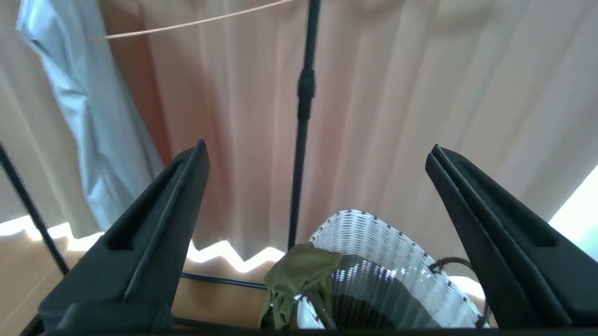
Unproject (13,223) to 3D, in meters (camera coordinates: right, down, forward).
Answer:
(-1.061, 0.208, 1.139)

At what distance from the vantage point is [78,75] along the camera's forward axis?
1.451 feet

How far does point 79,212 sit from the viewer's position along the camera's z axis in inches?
43.94

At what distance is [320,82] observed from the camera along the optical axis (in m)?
0.79

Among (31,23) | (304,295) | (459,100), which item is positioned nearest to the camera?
(31,23)

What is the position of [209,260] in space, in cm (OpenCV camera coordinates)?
(-32.1, 34.6, 113.9)

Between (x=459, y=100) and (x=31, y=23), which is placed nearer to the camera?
(x=31, y=23)

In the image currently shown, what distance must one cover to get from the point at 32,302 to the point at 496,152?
4.882 ft

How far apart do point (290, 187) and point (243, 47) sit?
0.47m

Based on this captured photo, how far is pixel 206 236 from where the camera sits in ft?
3.88

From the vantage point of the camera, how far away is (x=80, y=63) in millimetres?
437

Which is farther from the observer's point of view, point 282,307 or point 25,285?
point 25,285

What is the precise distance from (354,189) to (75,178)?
36.55 inches

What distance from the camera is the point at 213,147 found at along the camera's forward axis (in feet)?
3.00

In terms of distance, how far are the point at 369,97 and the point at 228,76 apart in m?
0.37

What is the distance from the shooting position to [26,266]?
106.3 cm

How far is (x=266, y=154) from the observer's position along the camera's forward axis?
93.1 cm

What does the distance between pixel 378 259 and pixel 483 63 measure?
562mm

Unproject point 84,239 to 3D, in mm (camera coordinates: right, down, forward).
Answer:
(-810, 273, 1161)

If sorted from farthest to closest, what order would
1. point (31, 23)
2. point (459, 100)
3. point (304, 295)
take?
point (459, 100)
point (304, 295)
point (31, 23)

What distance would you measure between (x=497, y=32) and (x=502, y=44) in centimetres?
2.9

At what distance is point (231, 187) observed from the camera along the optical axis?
1.02m
